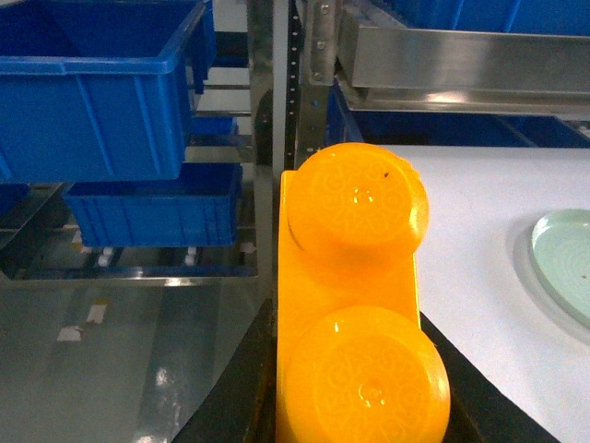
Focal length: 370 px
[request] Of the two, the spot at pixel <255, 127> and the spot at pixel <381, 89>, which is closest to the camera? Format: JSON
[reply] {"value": "spot at pixel <381, 89>"}
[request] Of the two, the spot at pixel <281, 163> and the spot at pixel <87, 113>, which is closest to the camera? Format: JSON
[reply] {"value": "spot at pixel <87, 113>"}
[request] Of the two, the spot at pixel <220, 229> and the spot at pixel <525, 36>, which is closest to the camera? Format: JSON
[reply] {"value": "spot at pixel <525, 36>"}
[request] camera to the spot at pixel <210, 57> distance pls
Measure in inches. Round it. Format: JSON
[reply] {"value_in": 36}
